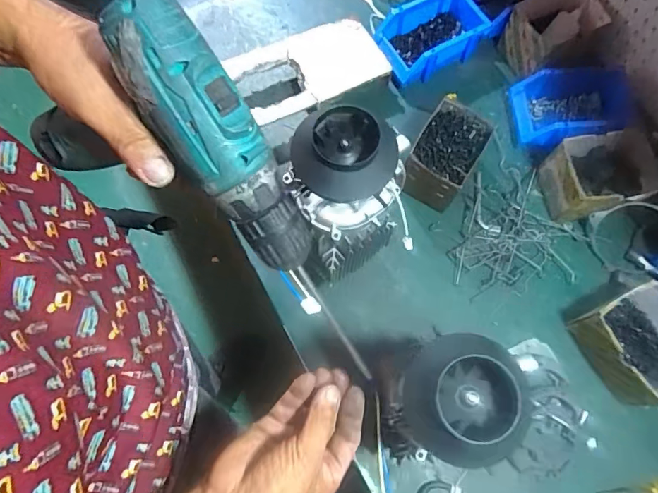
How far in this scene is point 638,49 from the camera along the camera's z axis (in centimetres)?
80.5

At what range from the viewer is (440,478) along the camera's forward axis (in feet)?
2.185

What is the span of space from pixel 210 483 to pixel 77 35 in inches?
12.81

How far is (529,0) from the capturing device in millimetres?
857

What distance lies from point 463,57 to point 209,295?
40.09 inches

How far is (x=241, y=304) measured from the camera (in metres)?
1.473

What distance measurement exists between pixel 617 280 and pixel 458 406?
50.1 centimetres

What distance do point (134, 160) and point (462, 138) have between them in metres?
0.578

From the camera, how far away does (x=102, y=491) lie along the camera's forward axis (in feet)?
1.108

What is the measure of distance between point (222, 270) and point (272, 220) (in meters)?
1.232

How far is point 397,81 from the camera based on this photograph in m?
0.844

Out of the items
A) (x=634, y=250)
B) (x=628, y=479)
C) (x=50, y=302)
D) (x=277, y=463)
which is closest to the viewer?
(x=50, y=302)

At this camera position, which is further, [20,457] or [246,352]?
[246,352]

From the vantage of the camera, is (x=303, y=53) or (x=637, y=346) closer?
(x=637, y=346)

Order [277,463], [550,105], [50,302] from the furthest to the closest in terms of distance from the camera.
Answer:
[550,105] > [277,463] > [50,302]

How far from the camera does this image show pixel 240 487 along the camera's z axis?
356 millimetres

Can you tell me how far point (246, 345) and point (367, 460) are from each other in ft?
2.675

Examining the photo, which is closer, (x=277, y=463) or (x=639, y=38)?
(x=277, y=463)

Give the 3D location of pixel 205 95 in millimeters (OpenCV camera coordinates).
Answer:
(-70, -85, 267)

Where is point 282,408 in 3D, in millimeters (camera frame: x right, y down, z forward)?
(-41, 142, 418)

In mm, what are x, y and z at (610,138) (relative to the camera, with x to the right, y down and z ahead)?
(456, -175, 753)

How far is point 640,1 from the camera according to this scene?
0.764 meters

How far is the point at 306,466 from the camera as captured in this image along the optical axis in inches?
14.39
